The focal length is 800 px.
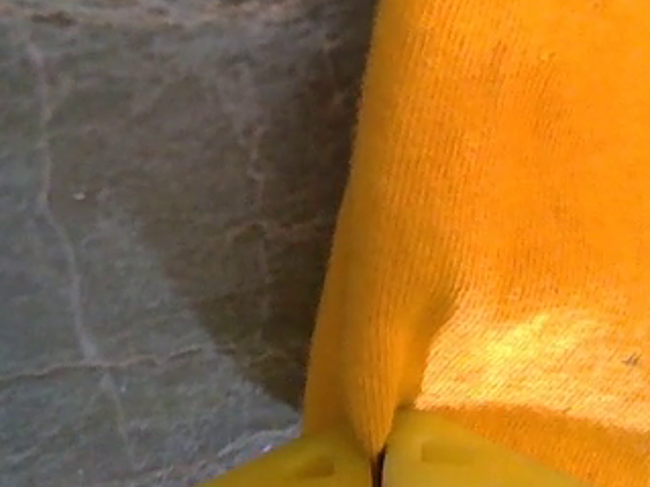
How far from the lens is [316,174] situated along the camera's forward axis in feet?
0.277

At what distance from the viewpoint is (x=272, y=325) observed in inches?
3.65

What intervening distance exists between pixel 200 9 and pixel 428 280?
0.036 metres

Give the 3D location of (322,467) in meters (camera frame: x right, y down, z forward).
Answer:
(0.000, 0.022, 0.080)

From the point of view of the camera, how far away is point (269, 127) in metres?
0.080

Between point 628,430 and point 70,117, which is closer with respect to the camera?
point 70,117

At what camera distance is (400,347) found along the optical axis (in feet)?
0.288

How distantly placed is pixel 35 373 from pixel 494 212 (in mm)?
50

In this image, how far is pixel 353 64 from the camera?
0.079 meters

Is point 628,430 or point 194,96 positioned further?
point 628,430

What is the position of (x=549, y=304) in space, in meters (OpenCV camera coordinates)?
(0.026, 0.007, 0.092)

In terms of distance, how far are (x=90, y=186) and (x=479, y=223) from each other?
40 mm

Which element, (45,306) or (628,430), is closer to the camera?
(45,306)

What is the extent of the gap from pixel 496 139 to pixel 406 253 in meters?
0.015

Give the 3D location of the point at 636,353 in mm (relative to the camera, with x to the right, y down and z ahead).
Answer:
(39, 14, 100)

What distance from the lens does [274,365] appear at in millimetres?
96

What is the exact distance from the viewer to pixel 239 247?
86 millimetres

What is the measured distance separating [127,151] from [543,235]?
0.151ft

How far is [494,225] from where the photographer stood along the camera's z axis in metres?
0.086

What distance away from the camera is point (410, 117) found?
77 millimetres
